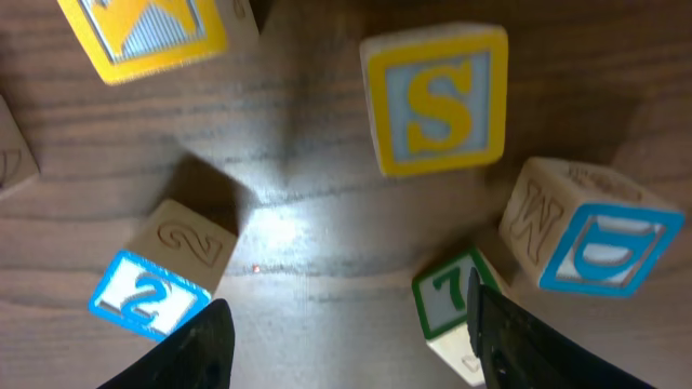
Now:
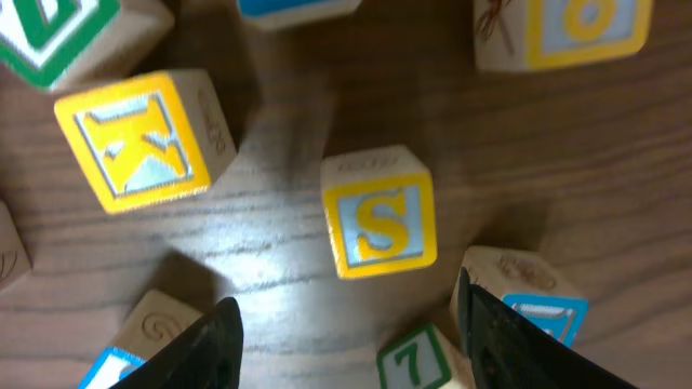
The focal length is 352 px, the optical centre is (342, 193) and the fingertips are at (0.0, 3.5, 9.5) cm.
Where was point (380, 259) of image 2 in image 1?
[433, 152]
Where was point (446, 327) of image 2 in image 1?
[493, 254]
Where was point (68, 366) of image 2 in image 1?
[87, 279]
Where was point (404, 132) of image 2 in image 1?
[462, 7]
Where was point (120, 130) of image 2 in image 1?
out of view
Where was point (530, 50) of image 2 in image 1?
out of view
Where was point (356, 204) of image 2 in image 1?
[408, 77]
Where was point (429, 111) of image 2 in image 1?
out of view
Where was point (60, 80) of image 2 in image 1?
out of view
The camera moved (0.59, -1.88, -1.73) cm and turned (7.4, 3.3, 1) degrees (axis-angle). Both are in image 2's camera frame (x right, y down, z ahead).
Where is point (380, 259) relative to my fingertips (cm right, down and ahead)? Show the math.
In image 1: (433, 152)
Lens distortion: small
With the camera's turn undone = (433, 152) rotated by (-7.4, -3.3, -1) degrees = (411, 197)
Shift in y = 197 - 259 = -62 px
Pixels from centre = 197 - 193 = 4 px
Depth = (focal length * move down - pixels from centre * move ahead) / shift = (352 * (-1.88) - 4 * (-1.73)) / (-62) = (-661.76 - (-6.92)) / (-62) = -654.84 / (-62) = 10.6 cm
Right of the camera = (x - centre x) * depth / focal length = (380 - 342) * 10.6 / 352 = 1.1 cm
Down from the camera = (y - centre y) * depth / focal length = (259 - 193) * 10.6 / 352 = 2.0 cm
From the fingertips = (right, down, depth) - fingertips = (1.1, 2.0, 10.6) - (0.0, 3.5, 9.5) = (1.1, -1.5, 1.1) cm
Between the fingers? no
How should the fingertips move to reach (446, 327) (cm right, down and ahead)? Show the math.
In image 1: (493, 254)
Lens distortion: small
With the camera's turn undone = (493, 254) rotated by (-7.4, -3.3, -1) degrees = (475, 298)
Shift in x = 475 - 446 = 29 px
Pixels from centre = 475 - 342 = 133 px
Depth = (focal length * move right - pixels from centre * move ahead) / shift = (352 * 0.59 - 133 * (-1.73)) / 29 = (207.68 - (-230.09)) / 29 = 437.77 / 29 = 15.1 cm
Right of the camera = (x - centre x) * depth / focal length = (446 - 342) * 15.1 / 352 = 4.5 cm
Down from the camera = (y - centre y) * depth / focal length = (327 - 193) * 15.1 / 352 = 5.7 cm
From the fingertips = (right, down, depth) - fingertips = (4.5, 5.7, 15.1) - (0.0, 3.5, 9.5) = (4.5, 2.2, 5.6) cm
Between the fingers? no
